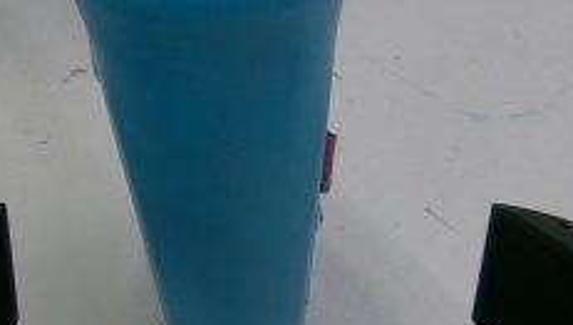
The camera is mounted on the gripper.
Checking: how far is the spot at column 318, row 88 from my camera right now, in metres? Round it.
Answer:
About 0.09 m.
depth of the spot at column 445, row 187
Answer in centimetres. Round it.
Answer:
About 26 cm.
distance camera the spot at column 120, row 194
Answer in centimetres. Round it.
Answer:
About 25 cm.
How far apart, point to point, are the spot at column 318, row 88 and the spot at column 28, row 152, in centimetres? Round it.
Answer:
About 22 cm.
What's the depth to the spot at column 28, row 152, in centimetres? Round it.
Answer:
About 26 cm.
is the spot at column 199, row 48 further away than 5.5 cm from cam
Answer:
Yes.
